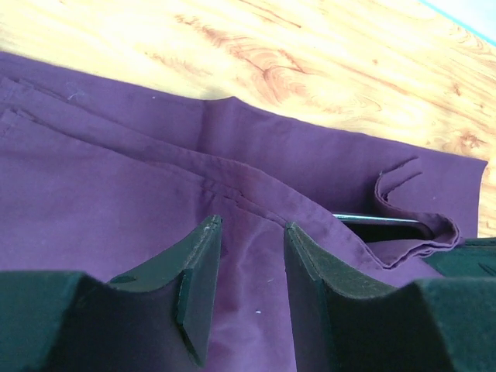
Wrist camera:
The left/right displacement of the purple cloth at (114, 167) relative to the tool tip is 11 cm to the left.
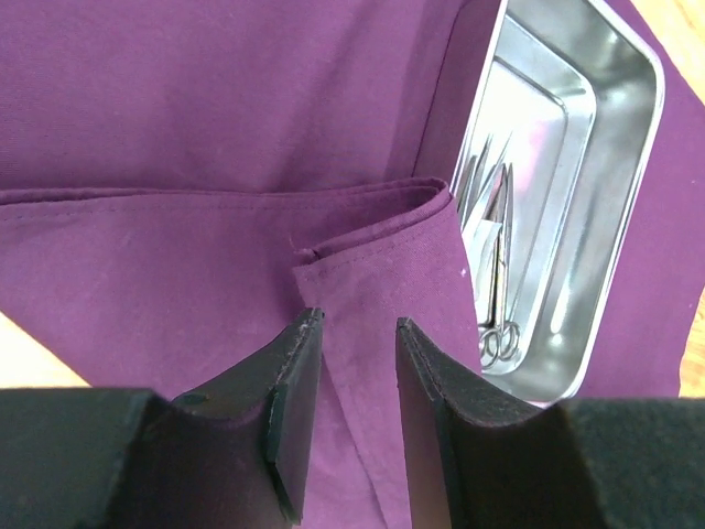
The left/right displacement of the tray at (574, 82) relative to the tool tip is 15 cm to the right.
